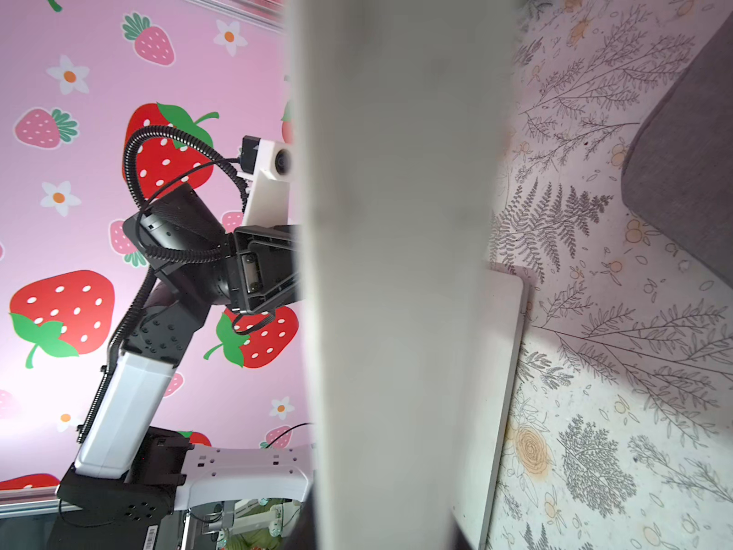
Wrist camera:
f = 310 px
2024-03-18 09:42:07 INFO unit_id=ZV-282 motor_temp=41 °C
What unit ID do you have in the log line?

ZV-282

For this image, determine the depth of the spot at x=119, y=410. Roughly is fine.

Approx. 35 centimetres.

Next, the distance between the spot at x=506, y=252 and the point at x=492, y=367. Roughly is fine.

Approx. 12 centimetres.

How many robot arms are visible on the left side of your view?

There is one robot arm on the left side.

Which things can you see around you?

I can see a black and white robot arm, a blurry pale bar up close, a pink strawberry-print surface, a plant-patterned surface, a flat white object and a grey object.

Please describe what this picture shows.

A blurry white object fills the middle of the view, with a black and white robot arm over a pink strawberry-print surface on the left and a pale surface with plant drawings on the right.

